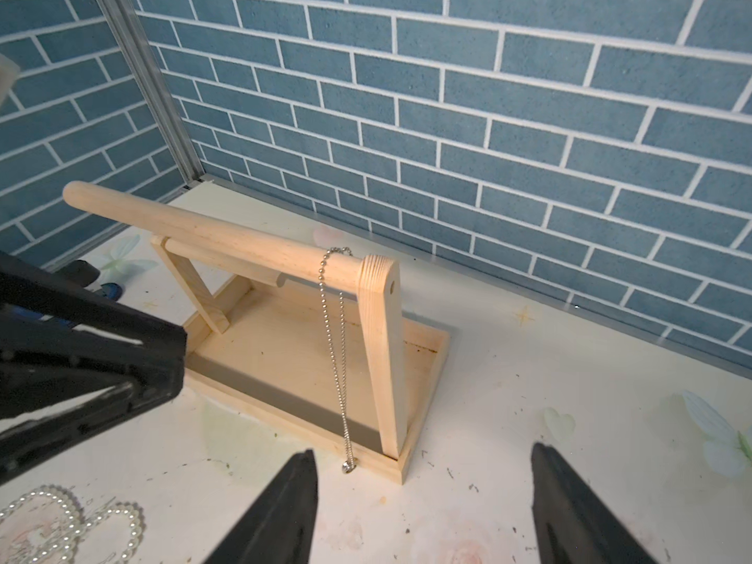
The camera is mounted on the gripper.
What is the depth value of the pale wooden jewelry display stand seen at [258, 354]? Roughly is fine. Depth: 43 cm.
Lateral offset, tool tip to the pale wooden jewelry display stand? Roughly is fine. Close to 20 cm to the left.
